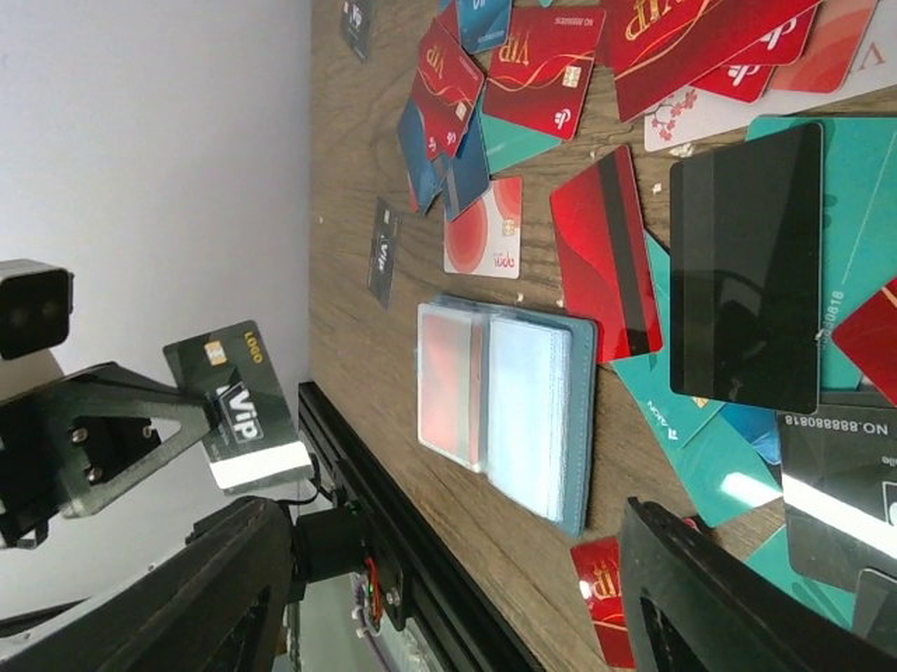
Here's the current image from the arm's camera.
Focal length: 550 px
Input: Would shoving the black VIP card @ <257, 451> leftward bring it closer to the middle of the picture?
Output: no
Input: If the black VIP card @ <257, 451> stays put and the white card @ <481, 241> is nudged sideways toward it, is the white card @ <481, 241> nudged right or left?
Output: left
